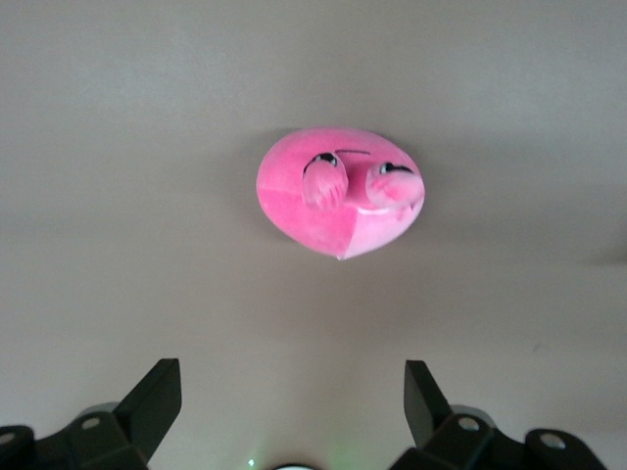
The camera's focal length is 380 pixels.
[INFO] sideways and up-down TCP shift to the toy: Right by 1 inch and up by 4 inches.
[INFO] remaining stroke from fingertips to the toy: 7 inches.
